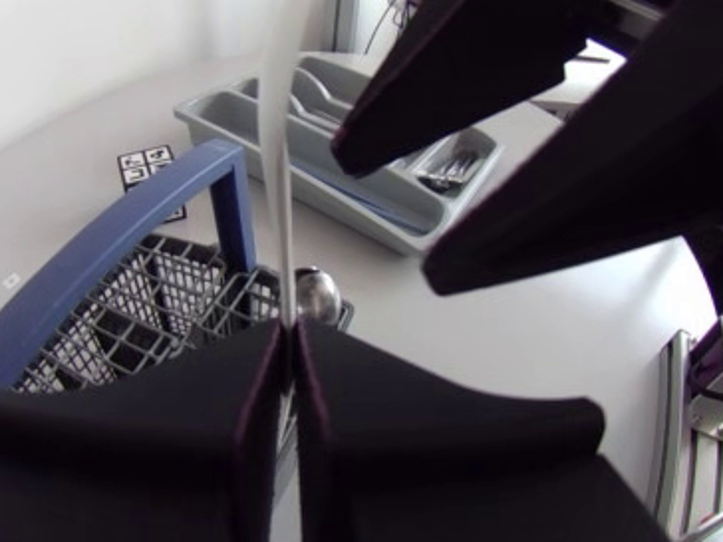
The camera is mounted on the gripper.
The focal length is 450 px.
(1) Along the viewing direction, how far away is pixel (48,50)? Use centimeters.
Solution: 50.4 cm
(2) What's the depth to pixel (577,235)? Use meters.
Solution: 0.072 m
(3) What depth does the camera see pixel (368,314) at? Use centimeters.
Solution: 40.3 cm
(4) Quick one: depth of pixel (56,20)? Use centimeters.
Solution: 48.7 cm
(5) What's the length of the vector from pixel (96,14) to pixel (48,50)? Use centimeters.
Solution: 10.6 cm
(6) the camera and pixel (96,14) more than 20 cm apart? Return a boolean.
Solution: True
